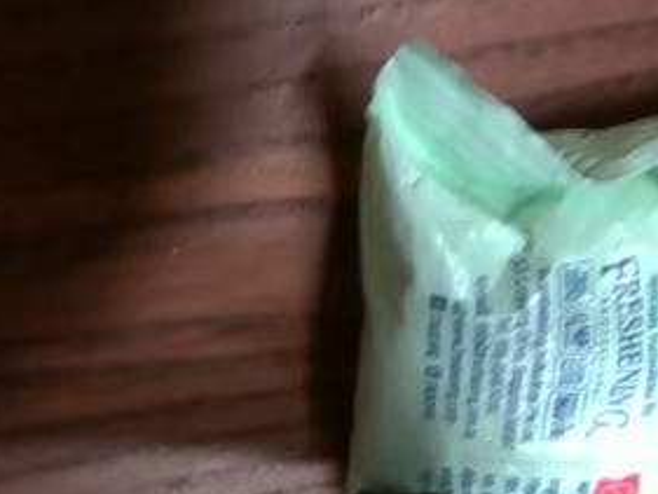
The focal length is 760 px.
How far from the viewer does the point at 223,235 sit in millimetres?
88

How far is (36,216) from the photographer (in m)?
0.083

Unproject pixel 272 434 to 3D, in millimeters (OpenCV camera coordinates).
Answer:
(-7, 24, 99)

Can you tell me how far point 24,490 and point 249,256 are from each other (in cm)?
3.9

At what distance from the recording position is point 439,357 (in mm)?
79

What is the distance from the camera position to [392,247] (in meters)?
0.079

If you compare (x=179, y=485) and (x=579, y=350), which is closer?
(x=579, y=350)

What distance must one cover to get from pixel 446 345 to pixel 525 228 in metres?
0.015

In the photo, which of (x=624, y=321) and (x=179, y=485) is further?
(x=179, y=485)

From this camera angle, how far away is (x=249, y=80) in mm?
83

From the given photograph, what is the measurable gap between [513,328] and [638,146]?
2.5cm

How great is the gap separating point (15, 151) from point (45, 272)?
0.044ft

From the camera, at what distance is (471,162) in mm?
77

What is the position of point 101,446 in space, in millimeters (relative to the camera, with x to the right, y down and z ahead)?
(-27, 24, 94)

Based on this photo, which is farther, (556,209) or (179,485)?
(179,485)

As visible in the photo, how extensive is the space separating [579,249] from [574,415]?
0.061 feet

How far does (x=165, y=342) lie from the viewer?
0.091 metres

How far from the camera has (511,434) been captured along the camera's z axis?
8.1 cm

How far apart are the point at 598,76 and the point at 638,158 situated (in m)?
0.017

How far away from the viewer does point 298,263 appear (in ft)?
0.300

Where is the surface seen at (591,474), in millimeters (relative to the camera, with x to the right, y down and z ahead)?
(30, 26, 83)
